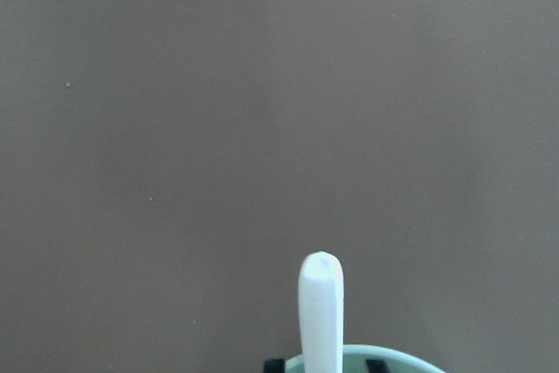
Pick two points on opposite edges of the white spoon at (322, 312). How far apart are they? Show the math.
True size ≈ 2.3 cm
Edge pixels: (299, 312), (342, 312)
Size in pixels = 342 - 299 = 43 px
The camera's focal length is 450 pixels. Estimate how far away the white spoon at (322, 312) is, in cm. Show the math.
Distance from the camera = focal length * true size / size in pixels = 450 * 2.3 / 43 = 24.1 cm
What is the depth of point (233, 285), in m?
0.253
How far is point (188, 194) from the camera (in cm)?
26.6
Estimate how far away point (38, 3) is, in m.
0.305
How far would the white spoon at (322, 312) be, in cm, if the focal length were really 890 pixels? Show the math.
Distance from the camera = focal length * true size / size in pixels = 890 * 2.3 / 43 = 47.6 cm
